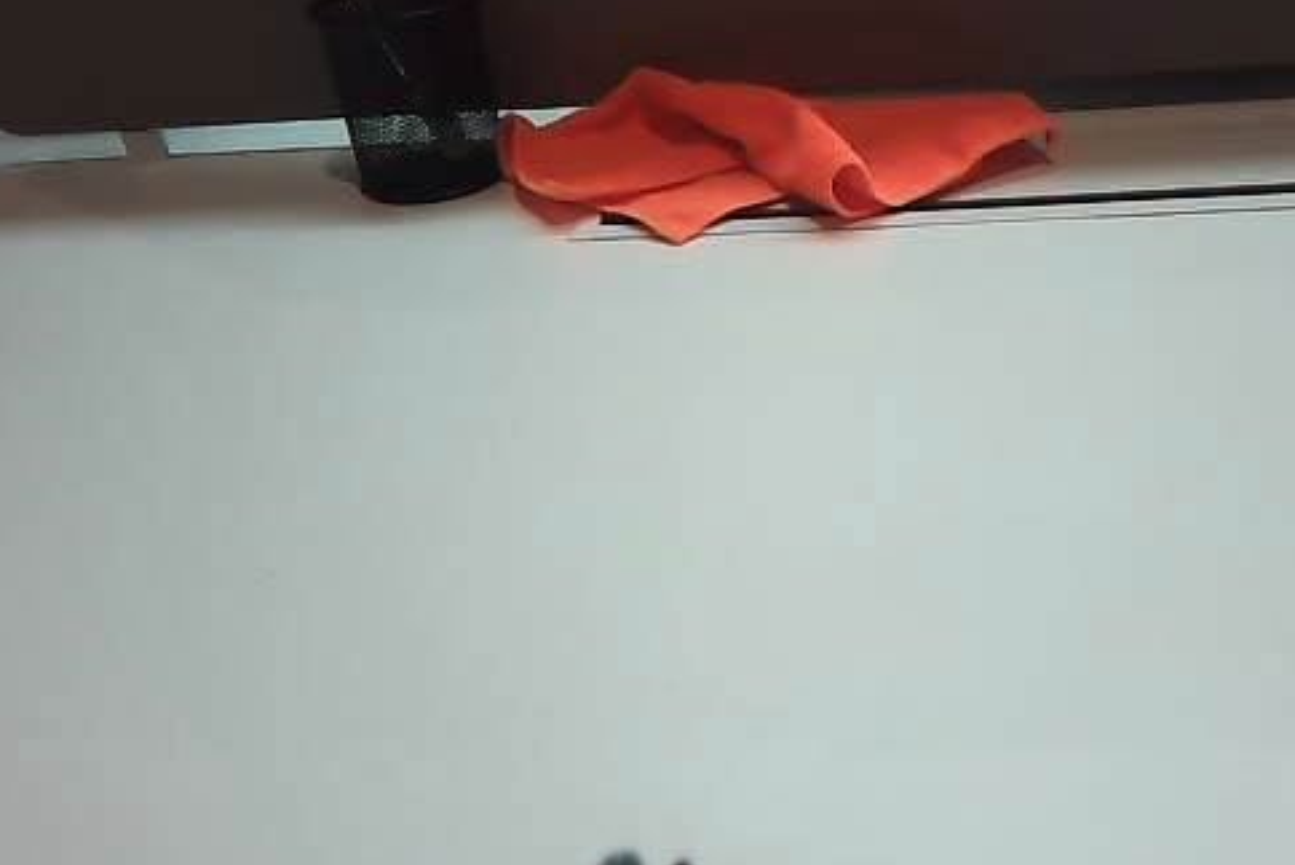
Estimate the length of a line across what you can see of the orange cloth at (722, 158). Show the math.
Physical size ≈ 26.4 cm
Opposite edges: (498, 144), (989, 176)
Size in the image = √((989 − 498)² + (176 − 144)²) = 492 px
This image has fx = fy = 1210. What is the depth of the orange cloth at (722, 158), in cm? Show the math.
Depth = focal length × physical size / size in the image = 1210 × 26.4 / 492 = 64.9 cm
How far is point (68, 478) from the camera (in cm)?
44.5
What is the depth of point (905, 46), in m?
0.669
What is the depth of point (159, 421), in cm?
47.5
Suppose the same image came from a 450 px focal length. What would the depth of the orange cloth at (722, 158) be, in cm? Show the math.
Depth = focal length × physical size / size in the image = 450 × 26.4 / 492 = 24.1 cm
